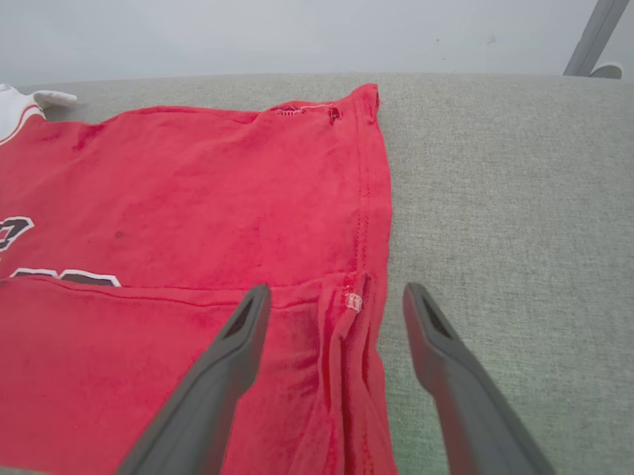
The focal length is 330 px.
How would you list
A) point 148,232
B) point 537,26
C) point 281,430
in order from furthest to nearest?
point 537,26 → point 148,232 → point 281,430

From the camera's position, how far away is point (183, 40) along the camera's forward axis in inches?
17.86

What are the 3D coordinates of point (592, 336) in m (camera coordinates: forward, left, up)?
(0.147, -0.131, -0.047)

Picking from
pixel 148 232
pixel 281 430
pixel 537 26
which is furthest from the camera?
pixel 537 26

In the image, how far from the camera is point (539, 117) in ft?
0.768

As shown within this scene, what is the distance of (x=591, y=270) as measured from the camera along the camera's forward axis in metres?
0.165

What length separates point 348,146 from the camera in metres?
0.211

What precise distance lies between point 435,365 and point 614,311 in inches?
5.46

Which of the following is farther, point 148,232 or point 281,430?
point 148,232

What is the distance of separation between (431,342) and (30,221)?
0.861 ft

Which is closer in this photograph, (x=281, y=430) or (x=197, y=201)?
(x=281, y=430)

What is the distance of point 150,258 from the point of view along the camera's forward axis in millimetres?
191

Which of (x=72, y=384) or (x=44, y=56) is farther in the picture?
(x=44, y=56)

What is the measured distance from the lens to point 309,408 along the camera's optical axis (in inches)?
5.51

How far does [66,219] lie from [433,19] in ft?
1.430

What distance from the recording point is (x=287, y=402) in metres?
0.142

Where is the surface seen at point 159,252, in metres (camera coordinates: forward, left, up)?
(0.192, 0.091, -0.009)

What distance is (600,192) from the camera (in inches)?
7.52

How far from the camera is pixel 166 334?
0.165m

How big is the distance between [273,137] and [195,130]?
6.0cm

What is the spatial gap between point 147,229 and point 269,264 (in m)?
0.083

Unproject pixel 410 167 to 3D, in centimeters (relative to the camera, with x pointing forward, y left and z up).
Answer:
(21.3, -6.2, 4.6)

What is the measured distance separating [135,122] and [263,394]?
0.220m
